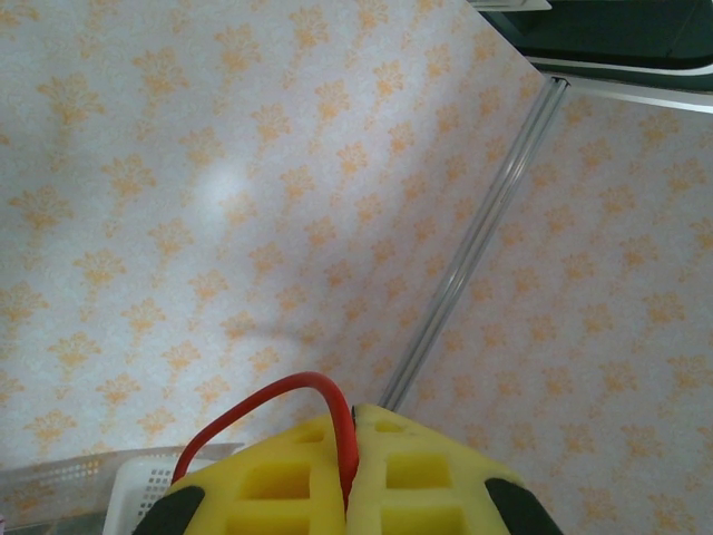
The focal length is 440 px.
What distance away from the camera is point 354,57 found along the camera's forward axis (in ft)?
1.949

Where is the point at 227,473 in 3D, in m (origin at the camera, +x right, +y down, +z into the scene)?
(-0.019, 0.031, 0.066)

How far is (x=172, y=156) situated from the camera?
20.77 inches

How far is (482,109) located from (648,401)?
530mm

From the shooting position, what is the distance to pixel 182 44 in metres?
0.481

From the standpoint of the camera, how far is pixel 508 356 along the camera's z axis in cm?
81.0

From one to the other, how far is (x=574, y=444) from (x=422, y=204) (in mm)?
469

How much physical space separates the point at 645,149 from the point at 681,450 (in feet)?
1.480

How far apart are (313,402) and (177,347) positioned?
12.88 inches

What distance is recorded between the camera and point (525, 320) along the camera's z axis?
800 mm

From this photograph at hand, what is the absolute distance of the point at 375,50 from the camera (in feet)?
1.991

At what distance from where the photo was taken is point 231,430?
78.6 cm

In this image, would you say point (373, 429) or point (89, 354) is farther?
point (89, 354)

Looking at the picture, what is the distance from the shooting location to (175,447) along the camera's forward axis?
2.406 ft

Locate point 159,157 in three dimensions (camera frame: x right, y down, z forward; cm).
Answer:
(-22.8, -13.2, 52.0)

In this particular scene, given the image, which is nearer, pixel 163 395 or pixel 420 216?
pixel 163 395

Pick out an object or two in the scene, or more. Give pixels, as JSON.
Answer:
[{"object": "red wire", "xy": [257, 400]}]

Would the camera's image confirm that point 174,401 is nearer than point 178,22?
No
